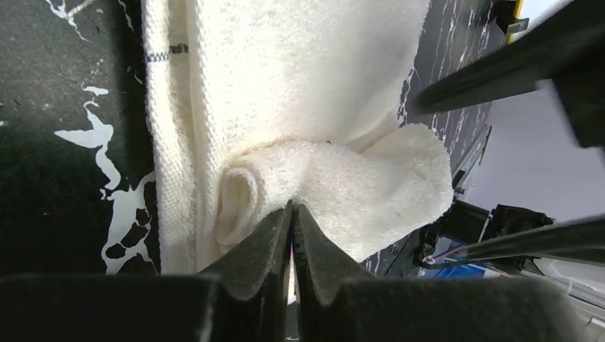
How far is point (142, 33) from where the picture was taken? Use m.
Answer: about 0.093 m
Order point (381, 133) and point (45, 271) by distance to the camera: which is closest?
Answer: point (45, 271)
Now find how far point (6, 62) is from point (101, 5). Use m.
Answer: about 0.023 m
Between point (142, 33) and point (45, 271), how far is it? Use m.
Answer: about 0.063 m
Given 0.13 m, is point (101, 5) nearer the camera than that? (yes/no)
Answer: yes
